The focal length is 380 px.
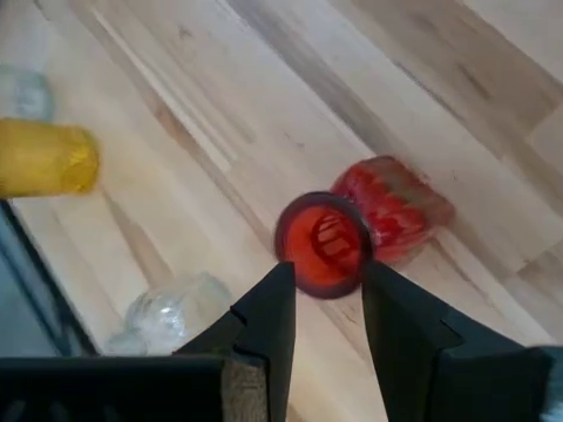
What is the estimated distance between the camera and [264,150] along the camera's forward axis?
0.860 ft

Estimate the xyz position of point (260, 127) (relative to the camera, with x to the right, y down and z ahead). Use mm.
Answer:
(-14, -58, 262)

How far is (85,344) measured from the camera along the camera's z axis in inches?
14.83

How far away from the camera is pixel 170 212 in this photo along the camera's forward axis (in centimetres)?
30.8

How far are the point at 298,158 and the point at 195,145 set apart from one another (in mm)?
88

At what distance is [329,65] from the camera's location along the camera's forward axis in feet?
0.771

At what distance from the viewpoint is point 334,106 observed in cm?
23.5

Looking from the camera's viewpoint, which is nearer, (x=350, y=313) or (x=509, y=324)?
(x=509, y=324)

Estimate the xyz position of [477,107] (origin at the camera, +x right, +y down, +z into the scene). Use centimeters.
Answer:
(10.4, -5.5, 19.7)

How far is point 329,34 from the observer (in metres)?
0.233

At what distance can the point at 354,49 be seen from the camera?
22.6 cm

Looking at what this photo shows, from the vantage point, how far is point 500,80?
7.53 inches

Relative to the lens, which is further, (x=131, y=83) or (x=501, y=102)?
(x=131, y=83)

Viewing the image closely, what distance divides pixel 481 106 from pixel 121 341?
25.3cm

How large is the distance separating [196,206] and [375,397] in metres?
0.184

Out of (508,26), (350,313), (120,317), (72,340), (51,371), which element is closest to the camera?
(51,371)

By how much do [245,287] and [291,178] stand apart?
0.088m

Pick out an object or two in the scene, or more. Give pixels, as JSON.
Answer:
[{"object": "red vase", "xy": [379, 217]}]
